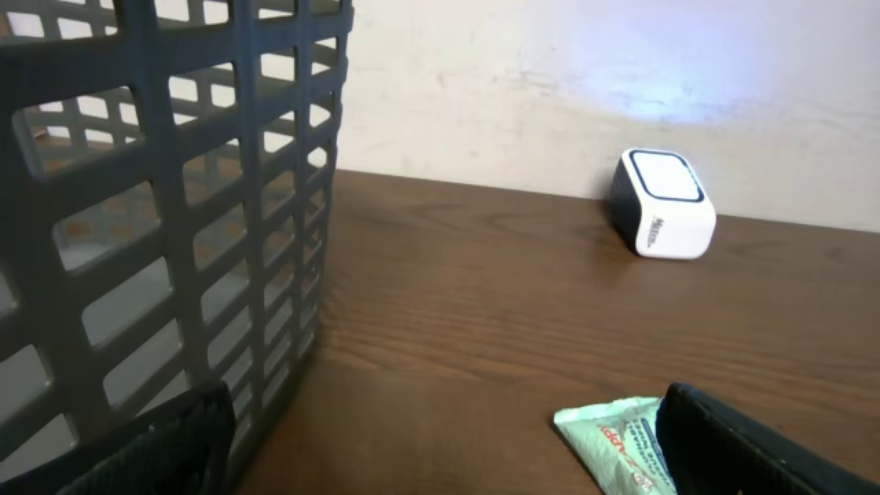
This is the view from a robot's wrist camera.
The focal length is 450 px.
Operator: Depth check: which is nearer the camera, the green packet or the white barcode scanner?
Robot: the green packet
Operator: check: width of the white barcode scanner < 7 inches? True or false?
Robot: true
